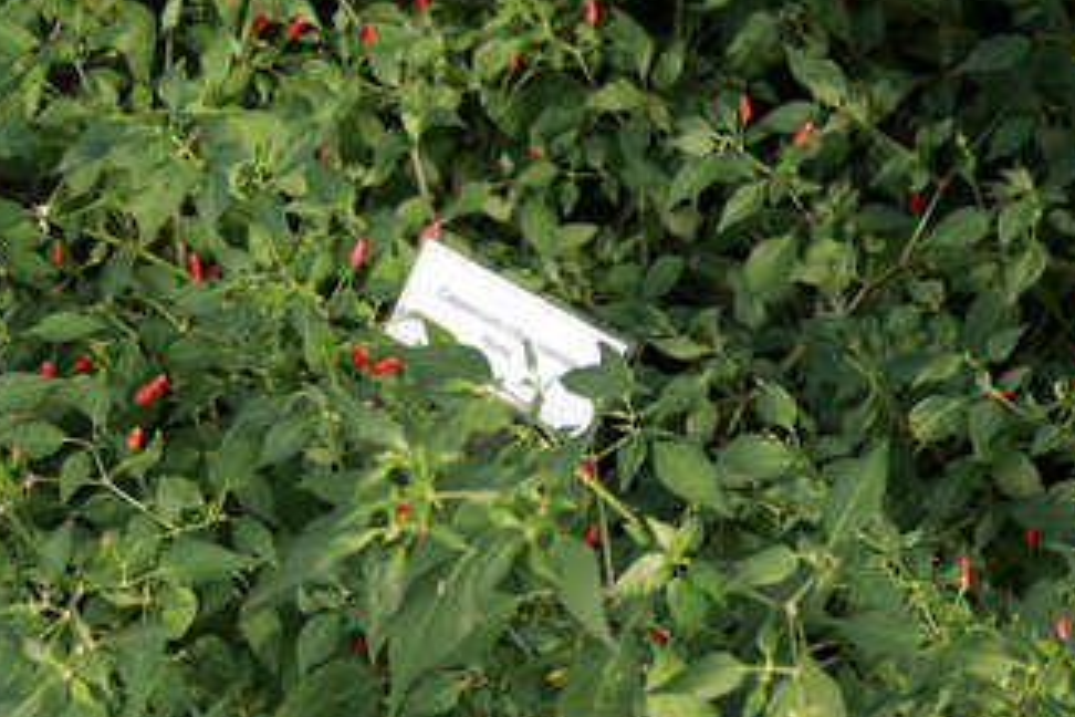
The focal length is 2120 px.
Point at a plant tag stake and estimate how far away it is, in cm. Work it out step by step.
Location: (502, 330)
Opposite edges: (413, 273), (592, 403)
Size in pixels = √((592 - 413)² + (403 - 273)²) = 221 px
Real size ≈ 10.2 cm
Depth = focal length · real size / size in pixels = 2120 · 10.2 / 221 = 97.8 cm
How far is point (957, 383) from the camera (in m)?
0.916
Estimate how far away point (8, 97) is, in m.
0.886
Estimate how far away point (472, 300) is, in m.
0.979
